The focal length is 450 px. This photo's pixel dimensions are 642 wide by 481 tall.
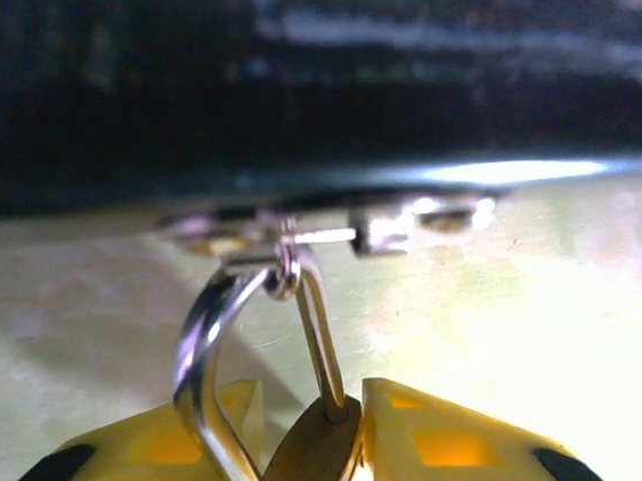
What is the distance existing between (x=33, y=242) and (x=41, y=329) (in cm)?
1.8

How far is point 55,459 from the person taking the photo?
60 mm

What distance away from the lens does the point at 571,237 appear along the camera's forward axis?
0.435 feet

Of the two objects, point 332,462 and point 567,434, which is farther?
point 567,434

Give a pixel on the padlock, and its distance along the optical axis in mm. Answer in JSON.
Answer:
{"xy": [308, 464], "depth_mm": 88}

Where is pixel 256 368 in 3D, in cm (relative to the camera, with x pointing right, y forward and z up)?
(-1.5, 10.4, -3.0)

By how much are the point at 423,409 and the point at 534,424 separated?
70mm

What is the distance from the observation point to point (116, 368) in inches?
3.74

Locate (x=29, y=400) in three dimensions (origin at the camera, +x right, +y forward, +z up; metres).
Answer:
(-0.060, 0.090, -0.033)

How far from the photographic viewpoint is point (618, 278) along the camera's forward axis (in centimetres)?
13.8

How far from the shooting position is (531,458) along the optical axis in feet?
0.204

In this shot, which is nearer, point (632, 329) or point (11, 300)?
point (11, 300)

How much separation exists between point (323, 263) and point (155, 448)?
5.5 cm

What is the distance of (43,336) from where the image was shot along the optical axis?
3.57 inches

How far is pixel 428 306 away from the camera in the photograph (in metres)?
0.118

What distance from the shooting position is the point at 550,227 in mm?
130

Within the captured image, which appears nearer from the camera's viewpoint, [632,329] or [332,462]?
[332,462]

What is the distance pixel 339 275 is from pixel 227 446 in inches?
2.12
